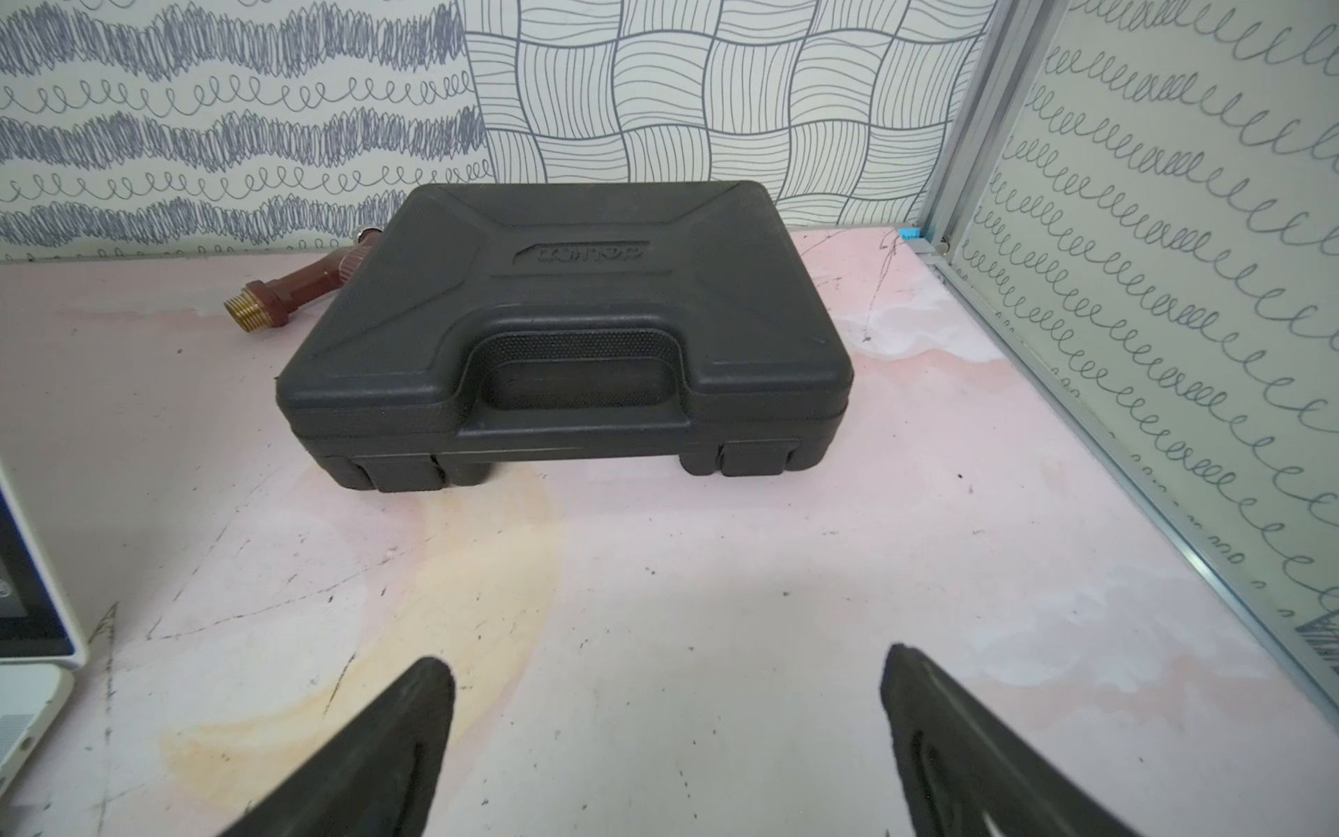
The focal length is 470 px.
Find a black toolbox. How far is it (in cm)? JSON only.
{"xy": [567, 312], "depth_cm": 21.0}
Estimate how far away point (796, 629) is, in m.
0.183
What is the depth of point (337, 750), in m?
0.069
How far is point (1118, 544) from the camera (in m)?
0.208
